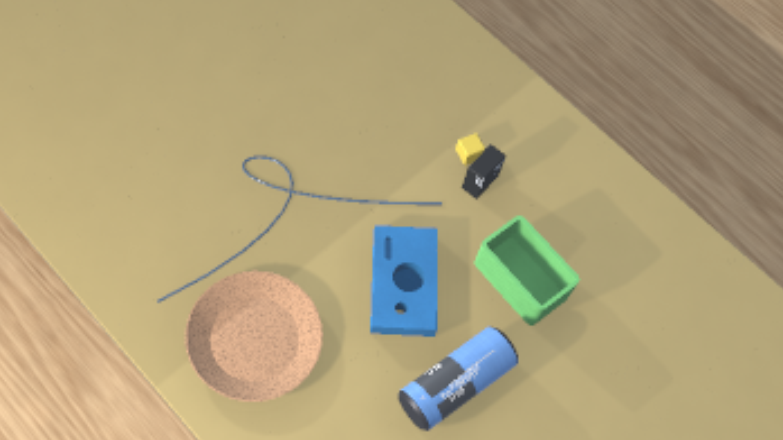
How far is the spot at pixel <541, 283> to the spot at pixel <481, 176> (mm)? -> 146 millimeters
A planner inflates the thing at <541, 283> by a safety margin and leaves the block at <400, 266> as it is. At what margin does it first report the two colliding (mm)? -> 47 millimeters
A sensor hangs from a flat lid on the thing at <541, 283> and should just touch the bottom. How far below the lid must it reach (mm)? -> 50 millimeters
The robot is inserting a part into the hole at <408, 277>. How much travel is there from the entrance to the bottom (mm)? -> 23 millimeters
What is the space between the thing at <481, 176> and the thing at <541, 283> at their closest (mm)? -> 59 millimeters
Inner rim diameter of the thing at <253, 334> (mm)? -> 153 millimeters
